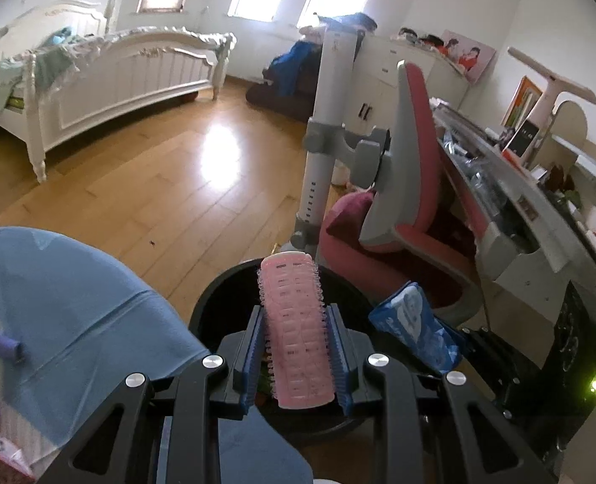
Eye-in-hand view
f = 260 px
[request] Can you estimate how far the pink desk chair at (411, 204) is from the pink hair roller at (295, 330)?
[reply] 14.7 inches
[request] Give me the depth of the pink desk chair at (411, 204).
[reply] 16.3 inches
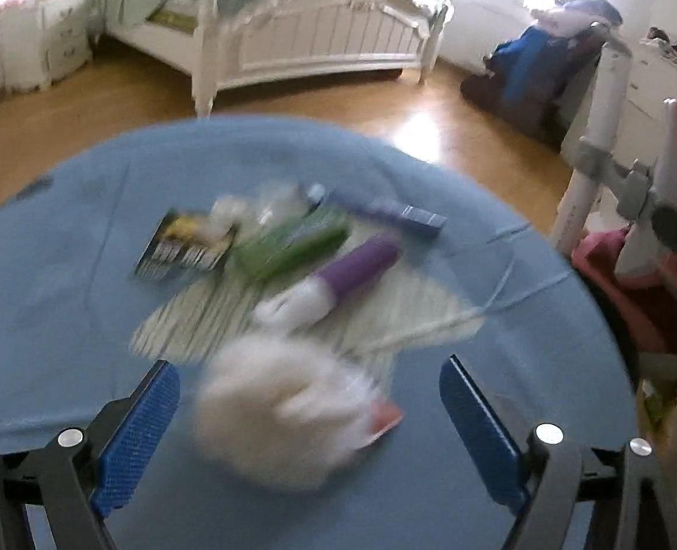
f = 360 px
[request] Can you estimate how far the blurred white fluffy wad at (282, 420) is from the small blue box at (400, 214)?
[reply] 8.2 inches
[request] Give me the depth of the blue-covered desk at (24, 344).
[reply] 5.9 inches
